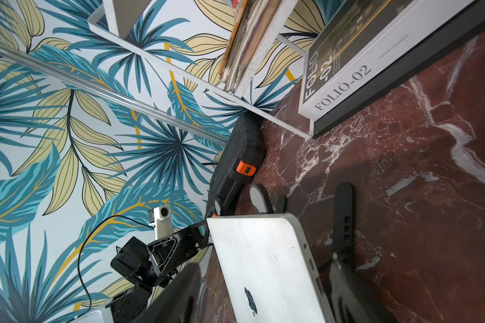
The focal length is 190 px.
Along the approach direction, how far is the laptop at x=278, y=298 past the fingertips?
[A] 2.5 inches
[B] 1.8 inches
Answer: B
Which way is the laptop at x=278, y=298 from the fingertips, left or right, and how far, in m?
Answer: right: 0.013 meters
